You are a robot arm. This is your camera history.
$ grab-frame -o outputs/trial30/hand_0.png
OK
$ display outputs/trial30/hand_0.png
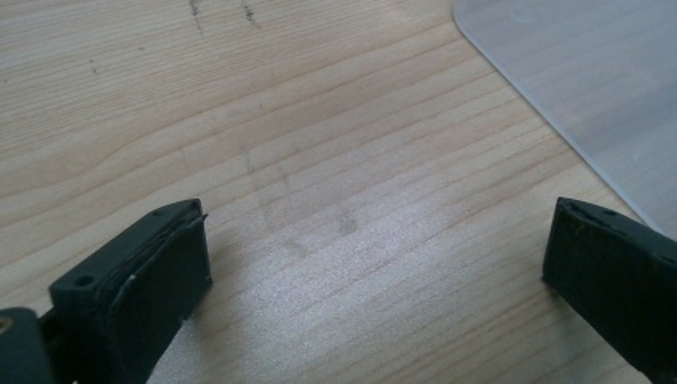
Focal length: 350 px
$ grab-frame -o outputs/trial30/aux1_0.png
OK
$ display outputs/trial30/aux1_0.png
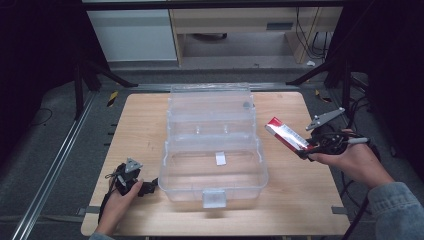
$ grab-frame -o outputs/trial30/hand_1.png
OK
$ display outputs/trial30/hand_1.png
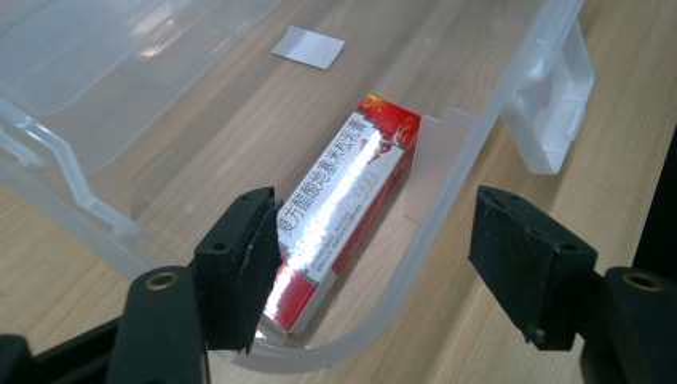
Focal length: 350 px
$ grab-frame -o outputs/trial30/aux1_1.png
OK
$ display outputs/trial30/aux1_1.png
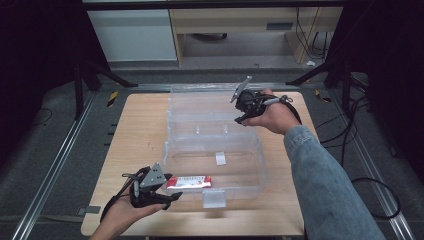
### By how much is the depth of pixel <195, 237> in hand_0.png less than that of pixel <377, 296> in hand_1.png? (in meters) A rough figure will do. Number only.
0.11

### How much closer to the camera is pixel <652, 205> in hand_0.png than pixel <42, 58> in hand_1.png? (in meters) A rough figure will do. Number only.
0.19

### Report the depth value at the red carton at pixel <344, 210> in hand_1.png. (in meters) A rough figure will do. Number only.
0.19

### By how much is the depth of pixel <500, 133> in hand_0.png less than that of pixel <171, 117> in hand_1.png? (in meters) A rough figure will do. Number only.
0.14

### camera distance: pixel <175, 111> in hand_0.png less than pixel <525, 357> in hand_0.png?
no

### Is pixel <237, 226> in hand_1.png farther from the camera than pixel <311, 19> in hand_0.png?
no

